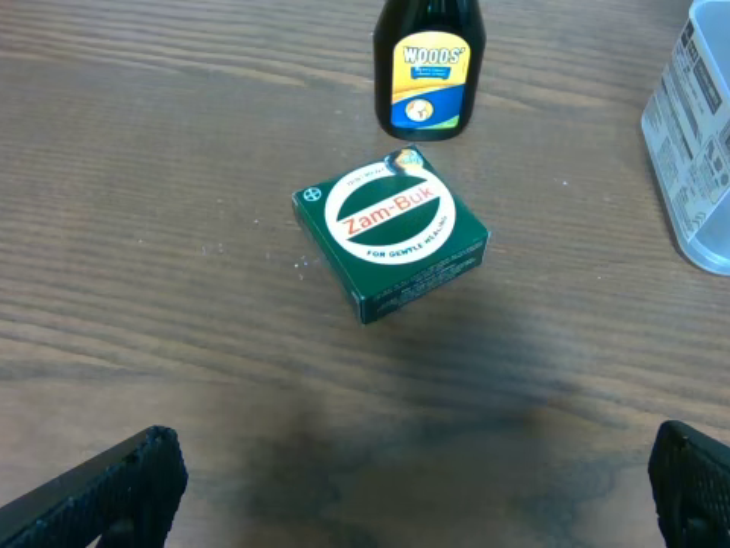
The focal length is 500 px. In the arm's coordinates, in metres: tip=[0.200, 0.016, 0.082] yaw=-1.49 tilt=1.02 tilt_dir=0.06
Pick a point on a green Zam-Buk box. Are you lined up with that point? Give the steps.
Green Zam-Buk box: at (399, 235)
Going straight down, the gripper lands at: (390, 512)
Offset right in the picture ≈ 0.000 m
Offset up in the picture ≈ 0.103 m
Picture right, in the arm's axes = (cos(yaw), sin(yaw)) = (cos(-1.49), sin(-1.49)) = (0.081, -0.997)
Picture up, in the arm's axes = (-sin(yaw), cos(yaw)) = (0.997, 0.081)
Move = offset right · picture right + offset up · picture up = 0.000 · (0.081, -0.997) + 0.103 · (0.997, 0.081) = (0.103, 0.008) m
Target = tip + move = (0.200, 0.016) + (0.103, 0.008) = (0.303, 0.024) m
Distance to move = √(0.103² + 0.008²) = 0.103 m
Lined up (within 0.02 m)? 0.103 ≥ 0.02, so no
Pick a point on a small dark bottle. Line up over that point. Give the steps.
Small dark bottle: at (429, 32)
Going straight down, the gripper lands at: (390, 512)
Offset right in the picture ≈ 0.011 m
Offset up in the picture ≈ 0.186 m
Picture right, in the arm's axes = (cos(yaw), sin(yaw)) = (cos(-1.49), sin(-1.49)) = (0.081, -0.997)
Picture up, in the arm's axes = (-sin(yaw), cos(yaw)) = (0.997, 0.081)
Move = offset right · picture right + offset up · picture up = 0.011 · (0.081, -0.997) + 0.186 · (0.997, 0.081) = (0.186, 0.004) m
Target = tip + move = (0.200, 0.016) + (0.186, 0.004) = (0.386, 0.020) m
Distance to move = √(0.186² + 0.004²) = 0.186 m
Lined up already (within 0.02 m)? 0.186 ≥ 0.02, so no
